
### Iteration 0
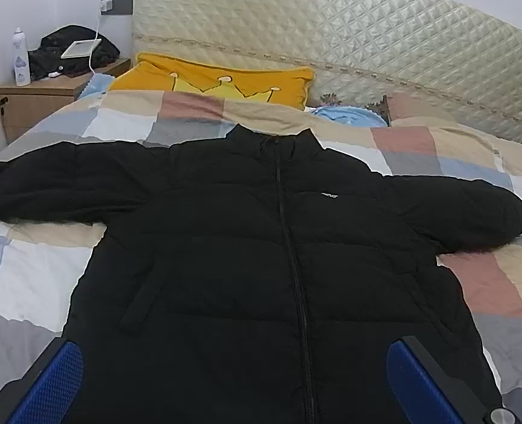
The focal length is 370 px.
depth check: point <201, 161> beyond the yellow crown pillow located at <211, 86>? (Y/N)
N
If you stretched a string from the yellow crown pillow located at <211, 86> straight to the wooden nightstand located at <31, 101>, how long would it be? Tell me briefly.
69.0 centimetres
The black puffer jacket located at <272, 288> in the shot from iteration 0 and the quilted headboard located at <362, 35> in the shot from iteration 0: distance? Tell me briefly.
Approximately 103.9 centimetres.
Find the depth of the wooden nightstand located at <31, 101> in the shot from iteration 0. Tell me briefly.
About 113.0 centimetres from the camera.

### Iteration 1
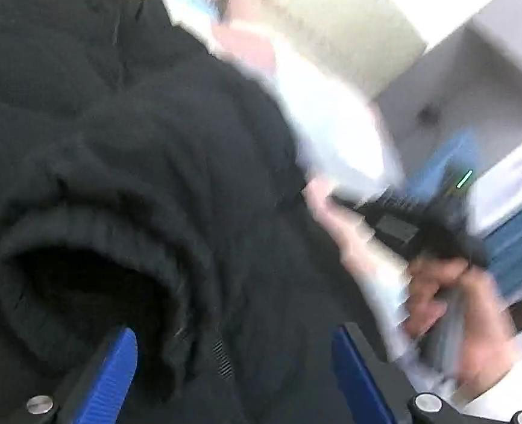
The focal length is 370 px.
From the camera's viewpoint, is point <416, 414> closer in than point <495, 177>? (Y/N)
Y

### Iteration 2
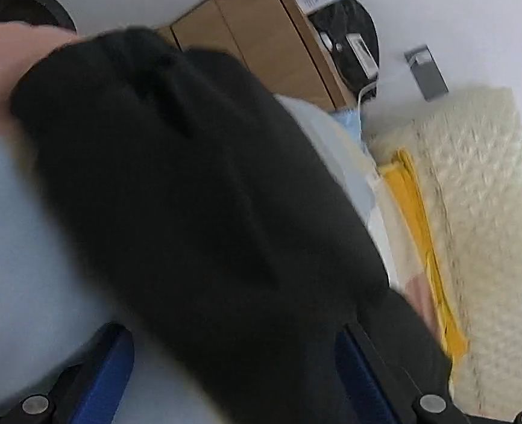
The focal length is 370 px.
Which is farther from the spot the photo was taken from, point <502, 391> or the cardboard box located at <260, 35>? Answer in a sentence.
It would be point <502, 391>.
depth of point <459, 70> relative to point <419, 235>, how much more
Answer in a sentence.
That's about 19.6 centimetres.
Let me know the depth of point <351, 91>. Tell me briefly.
89.0 centimetres, roughly.

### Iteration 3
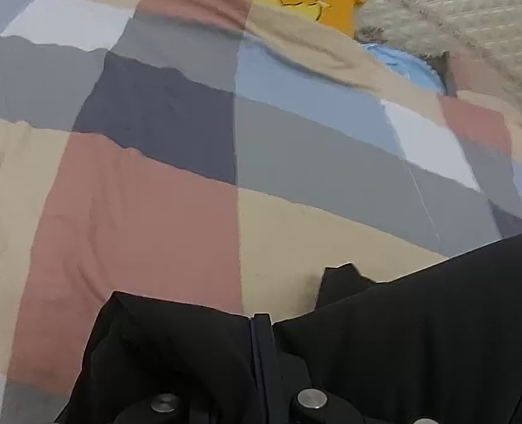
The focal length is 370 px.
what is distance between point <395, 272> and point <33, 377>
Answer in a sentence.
They're about 34.8 centimetres apart.
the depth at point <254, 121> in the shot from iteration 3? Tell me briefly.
44.1 centimetres, roughly.

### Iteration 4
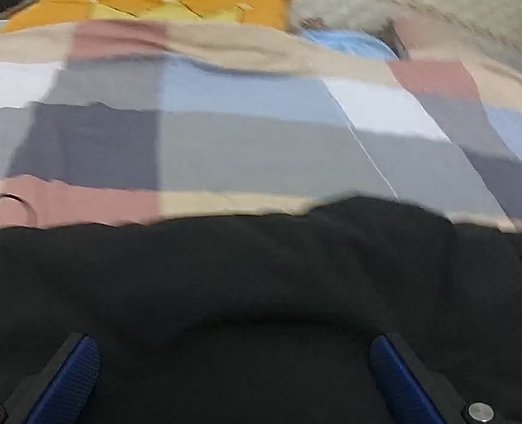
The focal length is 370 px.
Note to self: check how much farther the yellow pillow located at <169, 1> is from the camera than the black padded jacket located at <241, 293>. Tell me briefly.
Estimated 54.4 centimetres.

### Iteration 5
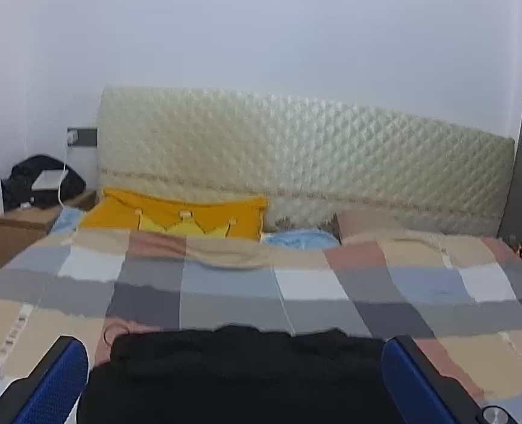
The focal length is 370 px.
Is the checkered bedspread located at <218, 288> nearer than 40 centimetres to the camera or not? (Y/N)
N
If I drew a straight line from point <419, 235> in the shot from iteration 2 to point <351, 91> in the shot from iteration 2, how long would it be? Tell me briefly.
About 39.5 centimetres apart.
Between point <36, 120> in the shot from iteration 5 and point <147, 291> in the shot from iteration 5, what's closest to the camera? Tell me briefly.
Point <147, 291> in the shot from iteration 5.
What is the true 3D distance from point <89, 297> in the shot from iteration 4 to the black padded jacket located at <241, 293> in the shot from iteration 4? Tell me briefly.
Around 5.4 centimetres, point to point.
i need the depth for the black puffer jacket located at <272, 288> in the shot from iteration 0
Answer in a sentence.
It's 47.6 centimetres away.
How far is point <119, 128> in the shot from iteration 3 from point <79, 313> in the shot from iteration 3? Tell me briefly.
~19.9 centimetres
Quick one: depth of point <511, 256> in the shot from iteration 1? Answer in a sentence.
I'd say 181.8 centimetres.
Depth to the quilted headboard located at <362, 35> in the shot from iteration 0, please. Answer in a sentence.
The quilted headboard located at <362, 35> in the shot from iteration 0 sits about 115.0 centimetres away.
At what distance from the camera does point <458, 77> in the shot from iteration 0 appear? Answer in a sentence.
Point <458, 77> in the shot from iteration 0 sits about 114.6 centimetres away.
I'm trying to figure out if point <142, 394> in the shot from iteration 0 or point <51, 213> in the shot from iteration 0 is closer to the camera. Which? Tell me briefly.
Closer: point <142, 394> in the shot from iteration 0
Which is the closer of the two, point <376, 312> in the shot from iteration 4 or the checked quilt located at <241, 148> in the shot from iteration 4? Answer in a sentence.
That's point <376, 312> in the shot from iteration 4.
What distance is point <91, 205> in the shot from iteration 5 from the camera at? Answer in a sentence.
It's roughly 149.3 centimetres from the lens.
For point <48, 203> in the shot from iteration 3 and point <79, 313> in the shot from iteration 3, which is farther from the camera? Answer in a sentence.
Point <48, 203> in the shot from iteration 3 is more distant.
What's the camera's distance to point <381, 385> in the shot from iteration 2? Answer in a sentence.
I'd say 7.8 centimetres.
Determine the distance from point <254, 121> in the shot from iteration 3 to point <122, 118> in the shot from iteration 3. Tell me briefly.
Roughly 15.8 centimetres in a straight line.
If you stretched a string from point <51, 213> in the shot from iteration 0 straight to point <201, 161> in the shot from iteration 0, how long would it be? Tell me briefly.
Best guess: 31.5 centimetres.
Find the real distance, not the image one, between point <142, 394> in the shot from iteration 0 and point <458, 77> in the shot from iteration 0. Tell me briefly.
Estimated: 135.2 centimetres.
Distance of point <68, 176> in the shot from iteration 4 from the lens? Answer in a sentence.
I'd estimate 34.4 centimetres.
